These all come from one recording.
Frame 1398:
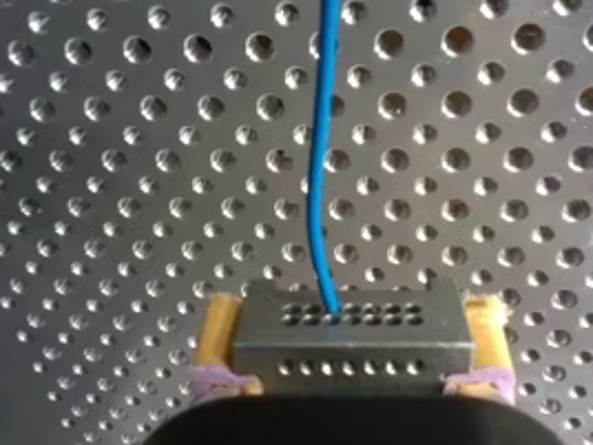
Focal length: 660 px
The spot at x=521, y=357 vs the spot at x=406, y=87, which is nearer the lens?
the spot at x=406, y=87

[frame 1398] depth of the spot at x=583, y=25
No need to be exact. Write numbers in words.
eighteen centimetres

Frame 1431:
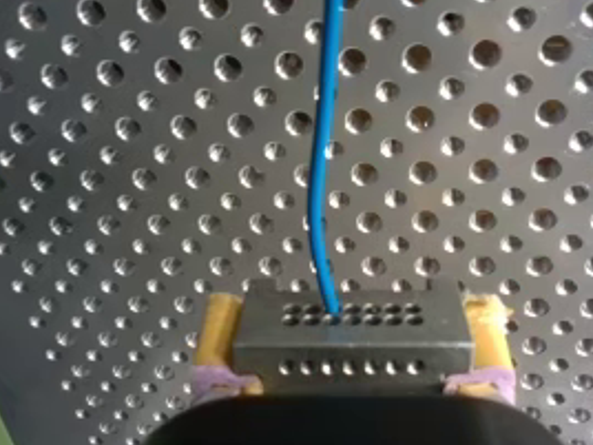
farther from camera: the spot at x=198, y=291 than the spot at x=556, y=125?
yes

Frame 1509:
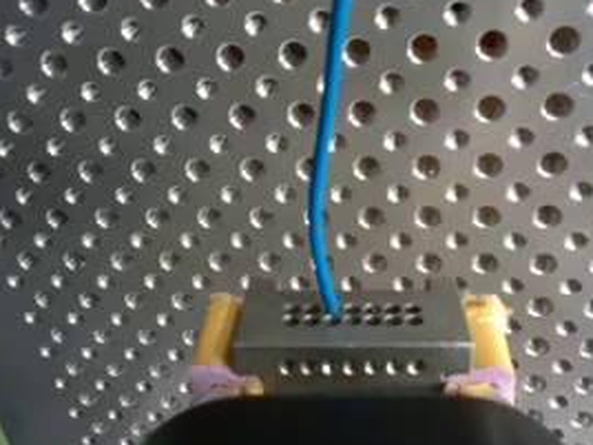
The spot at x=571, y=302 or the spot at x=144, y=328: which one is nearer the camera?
the spot at x=571, y=302

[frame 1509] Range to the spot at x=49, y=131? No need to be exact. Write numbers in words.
twenty-four centimetres

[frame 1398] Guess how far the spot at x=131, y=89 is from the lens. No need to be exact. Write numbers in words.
twenty-two centimetres

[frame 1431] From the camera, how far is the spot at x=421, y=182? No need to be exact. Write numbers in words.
twenty-two centimetres

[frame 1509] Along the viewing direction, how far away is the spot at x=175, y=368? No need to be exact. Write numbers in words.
thirty centimetres

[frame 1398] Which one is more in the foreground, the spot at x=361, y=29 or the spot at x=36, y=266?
the spot at x=361, y=29

